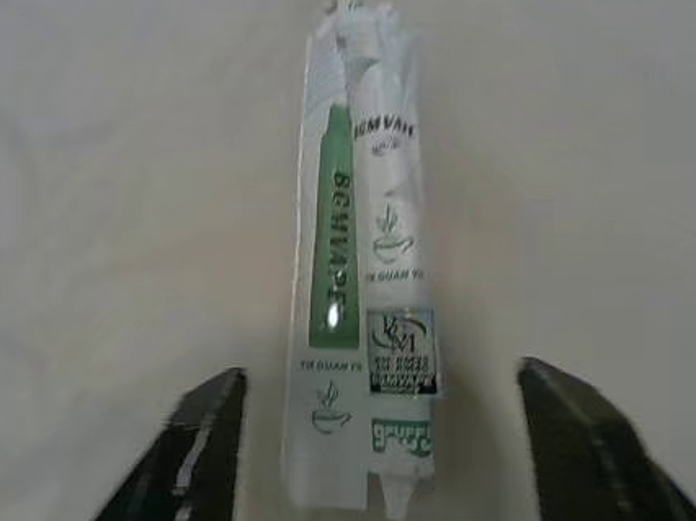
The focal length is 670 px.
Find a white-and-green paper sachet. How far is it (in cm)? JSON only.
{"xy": [361, 247], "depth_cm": 16.9}
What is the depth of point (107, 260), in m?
0.202
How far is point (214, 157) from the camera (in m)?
0.200
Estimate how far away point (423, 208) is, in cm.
16.9
